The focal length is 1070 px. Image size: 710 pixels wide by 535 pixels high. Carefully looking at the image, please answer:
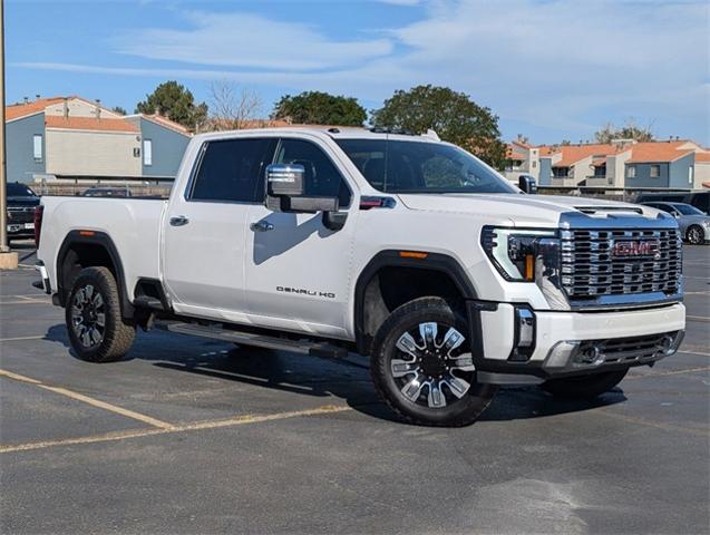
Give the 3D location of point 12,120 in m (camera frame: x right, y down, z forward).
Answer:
(-20.54, -8.80, 64.25)

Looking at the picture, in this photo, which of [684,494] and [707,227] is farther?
[707,227]

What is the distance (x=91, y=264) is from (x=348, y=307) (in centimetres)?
374

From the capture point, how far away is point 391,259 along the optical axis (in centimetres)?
730

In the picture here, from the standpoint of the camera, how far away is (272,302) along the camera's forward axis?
8.23 metres

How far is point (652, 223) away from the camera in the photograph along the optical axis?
7.34 m

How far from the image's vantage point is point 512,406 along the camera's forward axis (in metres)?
8.21

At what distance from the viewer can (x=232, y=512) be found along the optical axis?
5375mm

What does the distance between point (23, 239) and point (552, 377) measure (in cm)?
2357

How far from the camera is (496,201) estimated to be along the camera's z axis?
23.4ft

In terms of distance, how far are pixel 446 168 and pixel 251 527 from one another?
407 cm

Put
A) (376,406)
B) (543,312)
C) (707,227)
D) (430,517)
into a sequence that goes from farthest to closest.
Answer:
1. (707,227)
2. (376,406)
3. (543,312)
4. (430,517)

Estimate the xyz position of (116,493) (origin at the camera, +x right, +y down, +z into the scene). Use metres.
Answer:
(-1.27, 1.20, 5.69)

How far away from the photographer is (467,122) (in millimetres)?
66938

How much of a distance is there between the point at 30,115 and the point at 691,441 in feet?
207

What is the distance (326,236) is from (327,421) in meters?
1.34

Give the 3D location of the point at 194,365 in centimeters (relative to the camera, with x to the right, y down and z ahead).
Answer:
(-149, 90, 993)

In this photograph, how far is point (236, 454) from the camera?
6.54m

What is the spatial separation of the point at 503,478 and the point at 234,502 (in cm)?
156

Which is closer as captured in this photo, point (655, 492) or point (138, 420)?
point (655, 492)

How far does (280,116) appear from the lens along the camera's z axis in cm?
6894

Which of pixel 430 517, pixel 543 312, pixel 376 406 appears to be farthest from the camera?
pixel 376 406

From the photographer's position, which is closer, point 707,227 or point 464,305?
point 464,305
